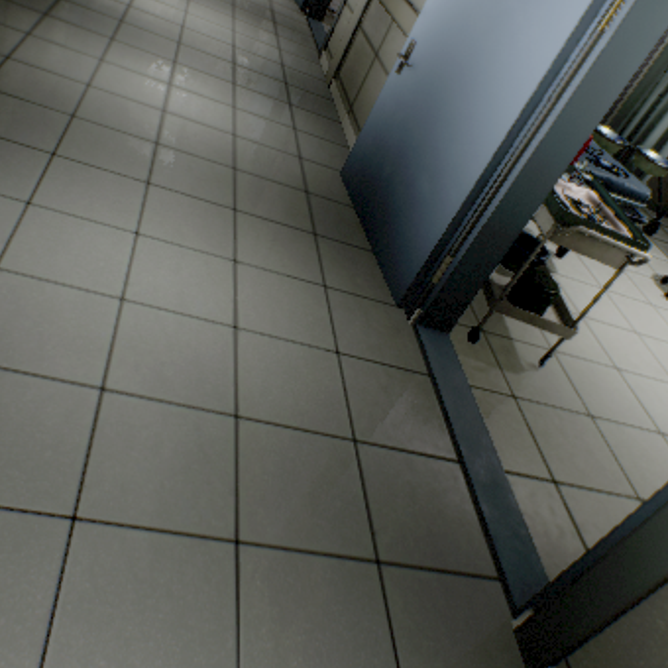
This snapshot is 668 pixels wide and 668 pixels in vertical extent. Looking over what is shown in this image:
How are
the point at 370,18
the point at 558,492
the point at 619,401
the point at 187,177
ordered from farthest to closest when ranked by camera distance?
1. the point at 370,18
2. the point at 619,401
3. the point at 187,177
4. the point at 558,492

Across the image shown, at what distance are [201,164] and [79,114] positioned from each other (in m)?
0.77

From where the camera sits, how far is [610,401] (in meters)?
3.73

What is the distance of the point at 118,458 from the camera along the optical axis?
81.3 inches

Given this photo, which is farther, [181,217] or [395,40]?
[395,40]

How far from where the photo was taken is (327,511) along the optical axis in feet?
7.52

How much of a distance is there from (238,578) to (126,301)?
1.21m

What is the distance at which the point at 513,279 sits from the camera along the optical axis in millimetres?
3276

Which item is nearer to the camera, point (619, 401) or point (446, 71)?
point (446, 71)

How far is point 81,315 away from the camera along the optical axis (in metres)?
2.43

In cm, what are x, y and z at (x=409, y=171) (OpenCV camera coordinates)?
(42, -94, 352)

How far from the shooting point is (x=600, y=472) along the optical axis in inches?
125

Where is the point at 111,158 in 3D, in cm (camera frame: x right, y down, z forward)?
(-124, -99, 333)

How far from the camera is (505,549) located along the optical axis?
8.22ft

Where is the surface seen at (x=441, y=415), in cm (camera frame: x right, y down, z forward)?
(48, 35, 296)

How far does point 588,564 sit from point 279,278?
1832 millimetres

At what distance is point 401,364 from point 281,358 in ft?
2.16

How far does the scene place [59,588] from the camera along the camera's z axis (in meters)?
1.72

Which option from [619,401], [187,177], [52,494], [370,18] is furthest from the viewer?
[370,18]

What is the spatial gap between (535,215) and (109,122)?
252 centimetres

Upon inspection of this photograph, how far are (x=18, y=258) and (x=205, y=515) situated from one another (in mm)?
1318

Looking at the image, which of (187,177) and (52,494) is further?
(187,177)

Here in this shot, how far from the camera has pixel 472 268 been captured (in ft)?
10.4
